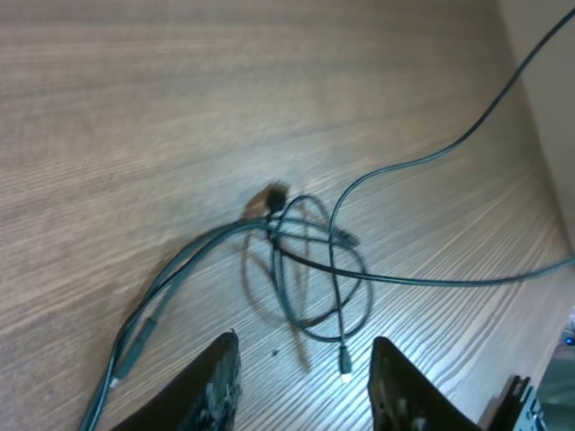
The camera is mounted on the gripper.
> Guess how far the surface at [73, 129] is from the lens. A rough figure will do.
About 9 inches.
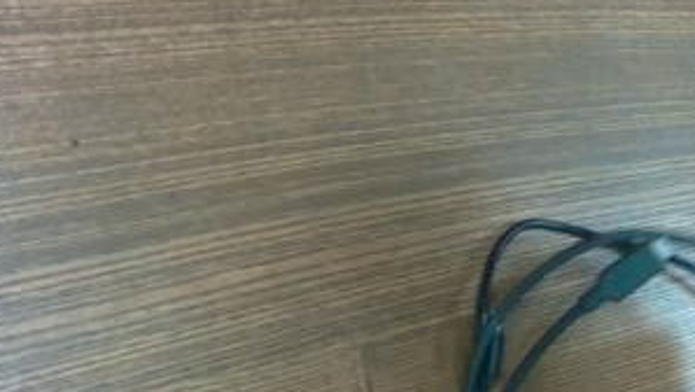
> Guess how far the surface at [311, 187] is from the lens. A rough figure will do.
About 10 inches.
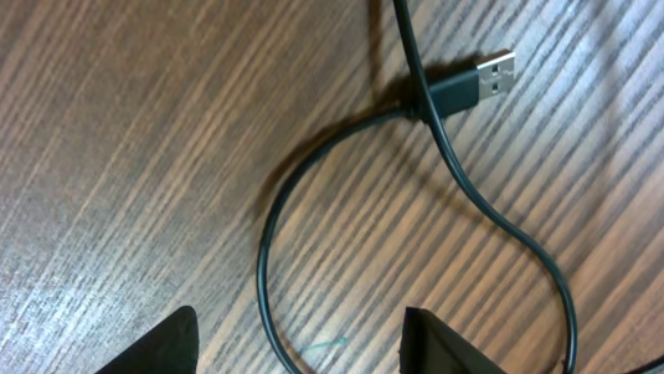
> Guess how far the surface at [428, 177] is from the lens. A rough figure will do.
About 5 inches.
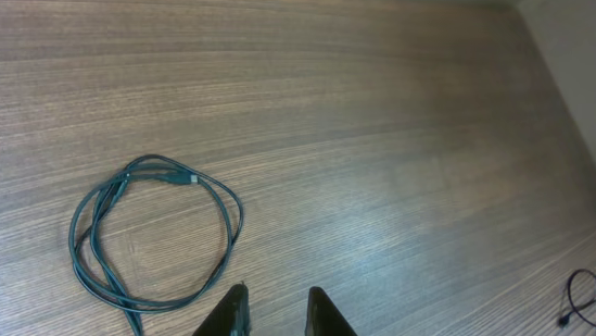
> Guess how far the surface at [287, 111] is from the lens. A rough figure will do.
About 17 inches.
